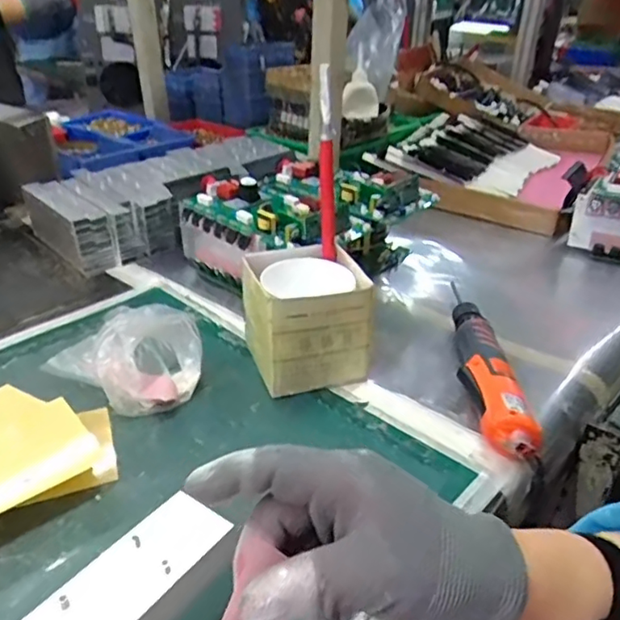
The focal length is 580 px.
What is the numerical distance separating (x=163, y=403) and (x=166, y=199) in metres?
0.366

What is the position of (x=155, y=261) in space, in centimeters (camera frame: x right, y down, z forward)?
(-22.3, -7.0, 83.1)

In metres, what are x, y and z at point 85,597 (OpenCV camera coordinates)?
(-0.117, 0.151, 0.302)

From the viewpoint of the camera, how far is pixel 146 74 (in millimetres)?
1230

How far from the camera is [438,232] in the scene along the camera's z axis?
991mm

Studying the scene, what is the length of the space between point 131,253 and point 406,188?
0.392m

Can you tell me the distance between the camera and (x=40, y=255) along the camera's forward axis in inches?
32.74

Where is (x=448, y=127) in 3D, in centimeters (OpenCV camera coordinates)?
(28.1, -37.0, 117.1)

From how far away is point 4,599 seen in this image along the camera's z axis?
38.3 centimetres

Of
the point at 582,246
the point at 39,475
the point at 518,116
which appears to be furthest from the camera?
the point at 518,116

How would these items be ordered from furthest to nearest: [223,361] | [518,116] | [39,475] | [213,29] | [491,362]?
[213,29], [518,116], [223,361], [491,362], [39,475]

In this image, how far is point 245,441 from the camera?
1.688ft

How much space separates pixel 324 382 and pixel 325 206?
0.575ft

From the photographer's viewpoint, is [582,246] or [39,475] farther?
[582,246]

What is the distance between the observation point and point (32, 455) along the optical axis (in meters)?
0.460

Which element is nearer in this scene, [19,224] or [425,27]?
[19,224]

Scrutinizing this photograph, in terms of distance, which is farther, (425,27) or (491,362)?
(425,27)

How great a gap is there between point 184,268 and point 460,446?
1.529 feet

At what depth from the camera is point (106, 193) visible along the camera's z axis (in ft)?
2.734

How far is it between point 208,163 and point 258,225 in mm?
327

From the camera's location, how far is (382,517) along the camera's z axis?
253 mm

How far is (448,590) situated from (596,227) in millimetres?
746

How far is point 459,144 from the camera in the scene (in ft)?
3.801
